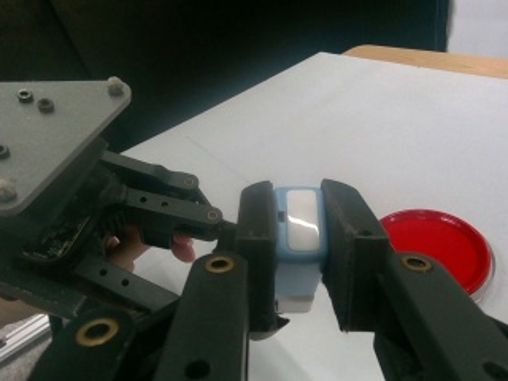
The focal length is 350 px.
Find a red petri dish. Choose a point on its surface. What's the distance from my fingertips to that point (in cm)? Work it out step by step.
Where the fingertips would meet: at (293, 216), depth ≈ 11.2 cm
Red petri dish: at (426, 232), depth ≈ 23.2 cm
Forward = object depth - fingertip depth = 23.2 - 11.2 = 12.0 cm
Right of the fingertips ≈ 10.0 cm
Down from the fingertips ≈ 2.0 cm
Distance = √(forward² + right² + down²) = √(12.0² + 10.0² + 2.0²) = 15.7 cm
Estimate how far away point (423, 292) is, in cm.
6.2
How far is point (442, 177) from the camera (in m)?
0.287
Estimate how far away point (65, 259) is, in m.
0.135
